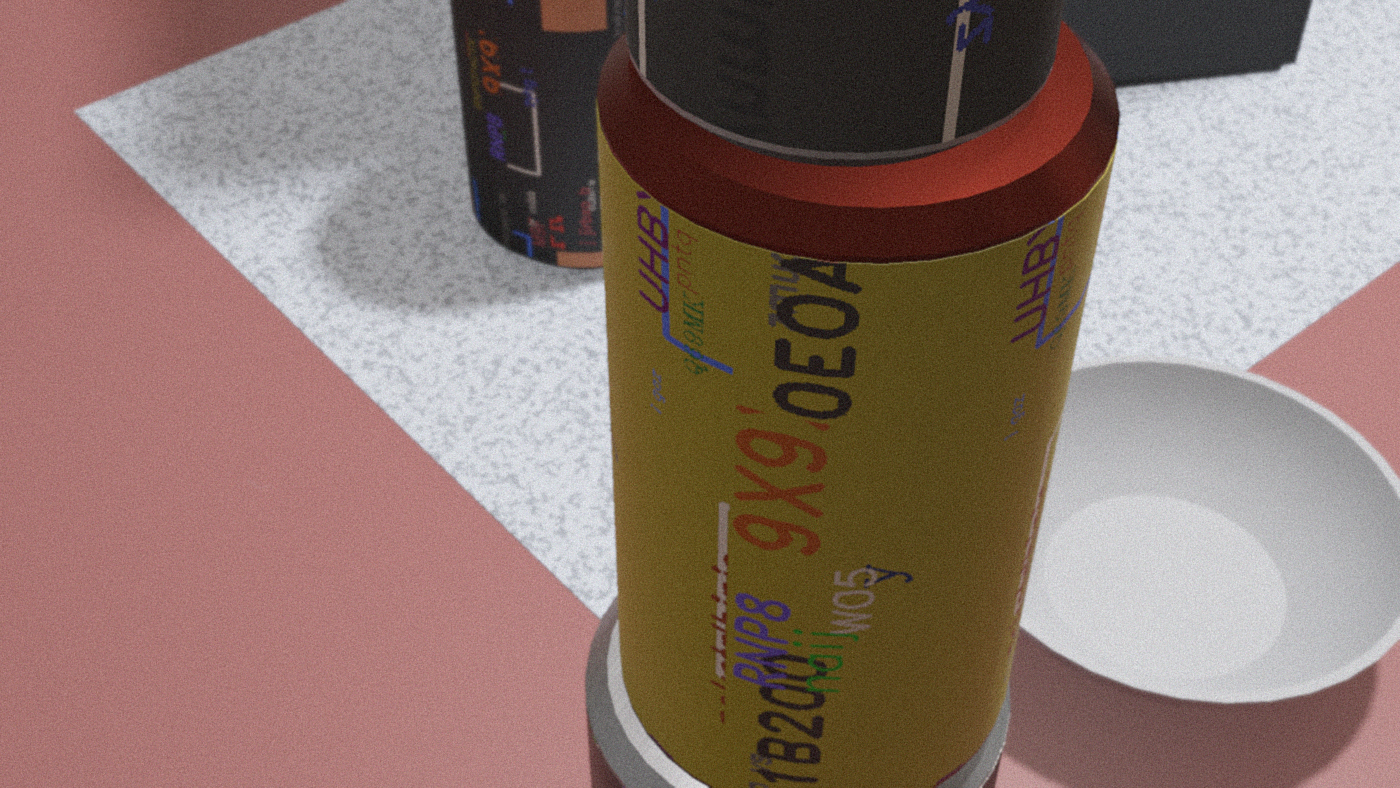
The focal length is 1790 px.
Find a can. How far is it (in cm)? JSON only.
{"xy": [837, 427], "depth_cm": 22.2}
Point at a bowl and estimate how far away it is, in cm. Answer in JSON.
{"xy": [1211, 538], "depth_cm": 51.7}
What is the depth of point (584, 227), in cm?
59.0
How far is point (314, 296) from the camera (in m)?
0.599
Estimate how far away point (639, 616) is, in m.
0.274
